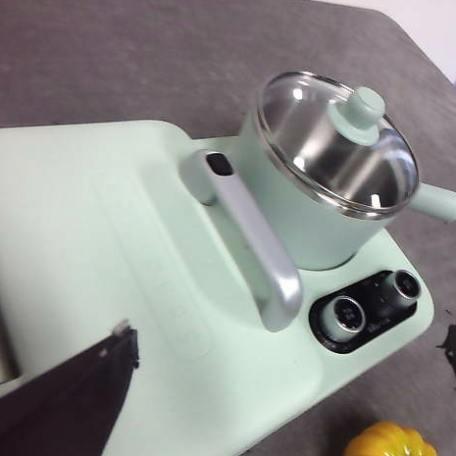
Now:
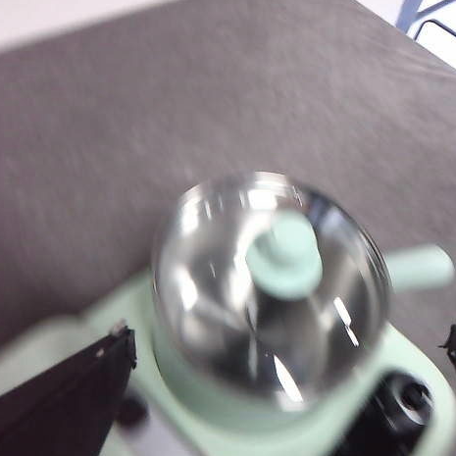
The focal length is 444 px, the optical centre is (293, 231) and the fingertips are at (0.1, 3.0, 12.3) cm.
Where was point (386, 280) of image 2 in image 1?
[416, 177]
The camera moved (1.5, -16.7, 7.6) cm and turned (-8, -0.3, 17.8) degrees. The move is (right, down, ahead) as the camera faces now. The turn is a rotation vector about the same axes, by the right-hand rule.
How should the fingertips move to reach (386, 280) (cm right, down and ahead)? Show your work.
Same point in image 1: (416, 177)
Lens distortion: small
Without the rotation = (416, 177) rotated by (8, 0.3, -17.8) degrees = (390, 76)
Disparity in y = 76 − 280 = -204 px
Pixels from centre = 76 − 231 = -155 px
Depth = (focal length × move down − pixels from centre × move ahead) / disparity = (444 × (-16.7) − (-155) × 7.6) / (-204) = (-7414.8 − (-1178)) / (-204) = -6236.8 / (-204) = 30.6 cm
Right of the camera = (x − centre x) × depth / focal length = (386 − 293) × 30.6 / 444 = 6.4 cm
Down from the camera = (y − centre y) × depth / focal length = (280 − 231) × 30.6 / 444 = 3.4 cm
Offset = (right, down, depth) − fingertips = (6.4, 3.4, 30.6) − (0.1, 3.0, 12.3) = (6.3, 0.4, 18.3) cm
Between the fingers? no
